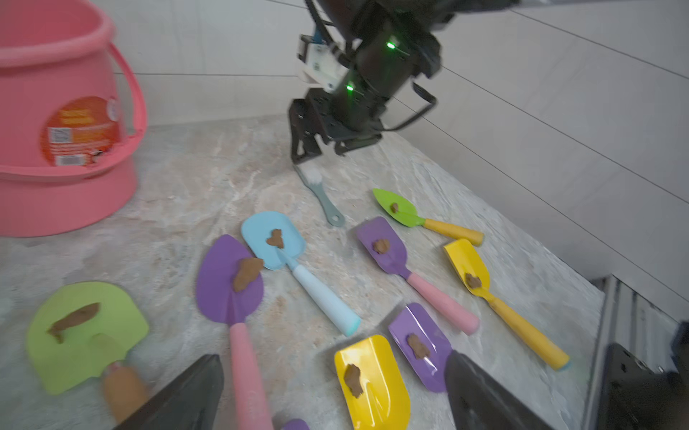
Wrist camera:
Query: Would you say the spot at (x=462, y=82) sits under 20in away from the camera?
Result: No.
Query: Quick one: depth of the spot at (x=328, y=96)? Use a full sentence.
Result: The camera sees the spot at (x=328, y=96) at a depth of 12.3in.
Query: Let me know the depth of the spot at (x=290, y=334). Use a full sentence.
Result: The spot at (x=290, y=334) lies at roughly 10.4in from the camera.
Query: farther from camera: the spot at (x=234, y=354) or the spot at (x=281, y=191)? Use a full sentence.
Result: When the spot at (x=234, y=354) and the spot at (x=281, y=191) are compared by camera distance, the farther is the spot at (x=281, y=191).
Query: In terms of distance to the camera, which is greater: the spot at (x=115, y=395) or the spot at (x=448, y=127)? Use a full sentence.
Result: Between the spot at (x=115, y=395) and the spot at (x=448, y=127), the greater distance from the camera belongs to the spot at (x=448, y=127).
